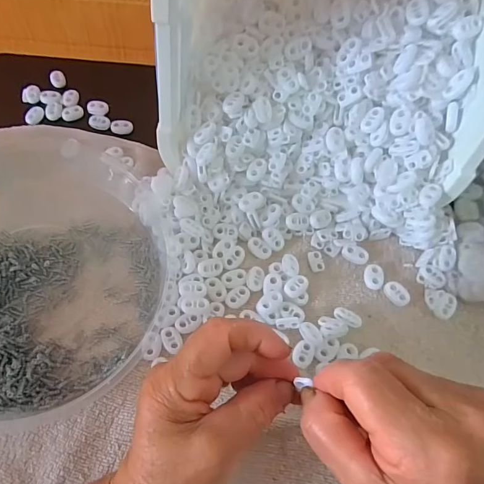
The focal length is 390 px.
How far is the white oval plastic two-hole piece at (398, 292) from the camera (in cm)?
31.9
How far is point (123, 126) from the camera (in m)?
0.393
